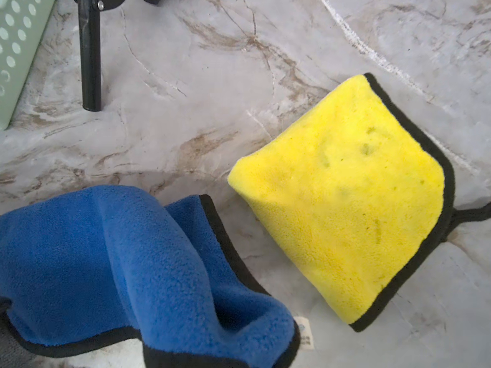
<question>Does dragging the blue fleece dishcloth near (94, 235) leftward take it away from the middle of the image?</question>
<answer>yes</answer>
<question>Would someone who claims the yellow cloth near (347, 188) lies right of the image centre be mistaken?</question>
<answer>no</answer>
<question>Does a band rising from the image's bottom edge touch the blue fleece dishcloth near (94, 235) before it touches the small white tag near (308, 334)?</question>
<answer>no</answer>
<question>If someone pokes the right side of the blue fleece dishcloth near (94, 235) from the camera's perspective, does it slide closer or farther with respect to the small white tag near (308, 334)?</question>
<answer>farther</answer>
